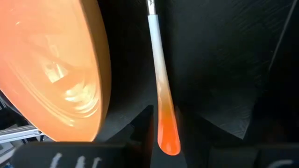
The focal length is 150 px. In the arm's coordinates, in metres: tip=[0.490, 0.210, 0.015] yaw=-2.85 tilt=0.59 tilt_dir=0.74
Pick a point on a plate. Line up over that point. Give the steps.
Plate: pixel (52, 70)
Spot straight below the gripper: (164, 110)
Error right in the picture: about -0.144 m
Error up in the picture: about -0.009 m, after correcting for the viewing angle (in raw pixels, the point is above the landing spot)
Picture right, in the arm's axes = (cos(yaw), sin(yaw)) = (cos(-2.85), sin(-2.85)) = (-0.958, -0.287)
Picture up, in the arm's axes = (-sin(yaw), cos(yaw)) = (0.287, -0.958)
Move = error right * picture right + error up * picture up = -0.144 * (-0.958, -0.287) + (-0.009) * (0.287, -0.958) = (0.135, 0.050) m
Target = tip + move = (0.490, 0.210) + (0.135, 0.050) = (0.625, 0.260) m
Distance to move = sqrt(0.135^2 + 0.050^2) = 0.144 m
Already lined up (within 0.02 m)? 0.144 >= 0.02, so no
